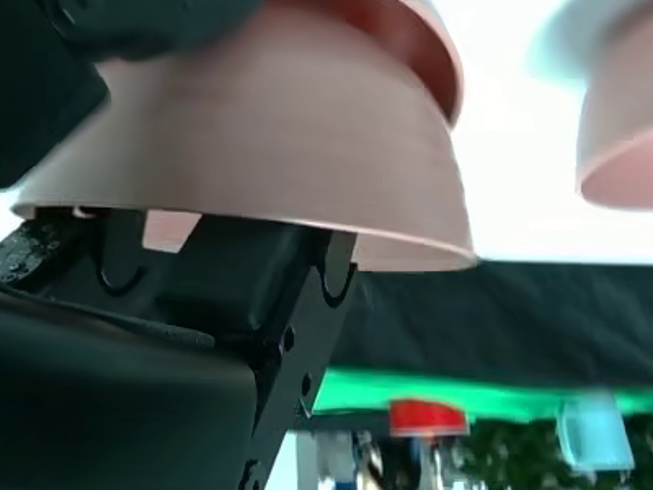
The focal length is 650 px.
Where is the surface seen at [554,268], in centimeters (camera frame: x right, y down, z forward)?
(28.0, 2.8, 82.5)

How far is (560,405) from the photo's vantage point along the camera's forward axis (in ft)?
2.883

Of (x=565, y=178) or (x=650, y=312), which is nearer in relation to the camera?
(x=565, y=178)

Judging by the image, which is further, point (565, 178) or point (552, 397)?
point (552, 397)

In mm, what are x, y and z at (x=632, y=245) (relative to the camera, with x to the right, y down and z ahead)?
(274, 0, 603)

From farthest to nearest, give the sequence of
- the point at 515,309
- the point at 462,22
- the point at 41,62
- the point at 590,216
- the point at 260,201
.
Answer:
the point at 515,309
the point at 590,216
the point at 462,22
the point at 260,201
the point at 41,62

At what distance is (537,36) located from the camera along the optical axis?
270 millimetres

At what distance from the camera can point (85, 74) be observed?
0.288ft

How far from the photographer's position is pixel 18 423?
63 mm

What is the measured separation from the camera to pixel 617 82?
22.5 cm

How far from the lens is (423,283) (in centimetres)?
77.9

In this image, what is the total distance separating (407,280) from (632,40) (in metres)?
0.553

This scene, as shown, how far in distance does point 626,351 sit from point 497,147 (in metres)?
0.560

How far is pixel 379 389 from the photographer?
2.593ft

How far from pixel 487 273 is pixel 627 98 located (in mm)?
599

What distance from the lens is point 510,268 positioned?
810 mm

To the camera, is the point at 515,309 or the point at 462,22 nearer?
the point at 462,22

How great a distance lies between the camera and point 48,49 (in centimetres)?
8.2

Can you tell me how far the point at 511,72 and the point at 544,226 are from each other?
0.258 metres

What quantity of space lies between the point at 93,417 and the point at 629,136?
19.1 centimetres

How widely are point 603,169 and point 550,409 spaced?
714 mm

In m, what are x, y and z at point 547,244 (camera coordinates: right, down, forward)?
(0.192, -0.002, 0.580)

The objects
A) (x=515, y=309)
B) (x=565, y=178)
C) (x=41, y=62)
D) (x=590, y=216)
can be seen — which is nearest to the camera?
(x=41, y=62)
